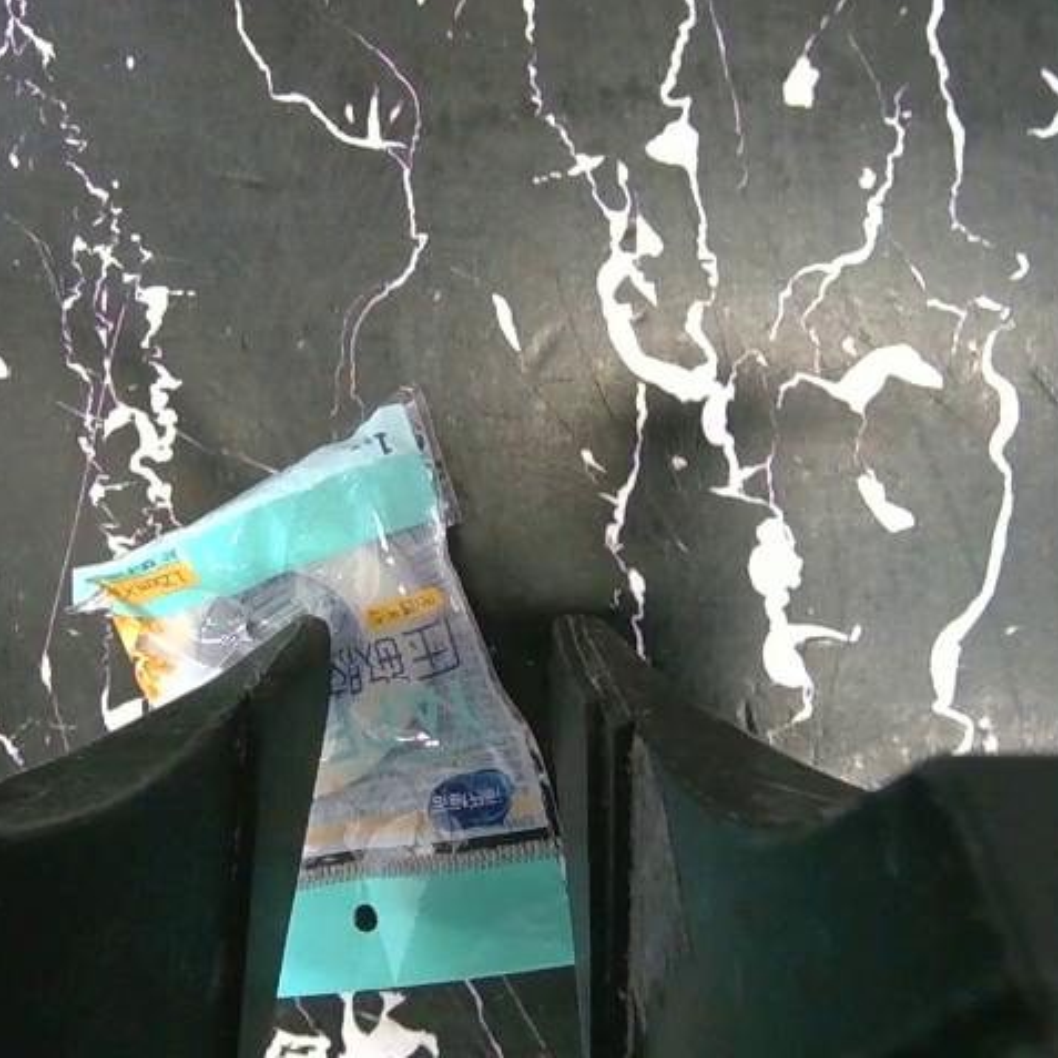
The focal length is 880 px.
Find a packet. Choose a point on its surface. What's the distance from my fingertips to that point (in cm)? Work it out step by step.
Where the fingertips would meet: pixel (439, 632), depth ≈ 14.9 cm
Packet: pixel (429, 837), depth ≈ 15.5 cm
Forward = object depth − fingertip depth = 15.5 − 14.9 = 0.6 cm
Right of the fingertips ≈ -0.2 cm
Down from the fingertips ≈ 3.7 cm
Total distance = √(forward² + right² + down²) = √(0.6² + (-0.2)² + 3.7²) = 3.8 cm
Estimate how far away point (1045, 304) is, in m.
0.133
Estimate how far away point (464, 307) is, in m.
0.151
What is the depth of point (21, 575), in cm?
17.5
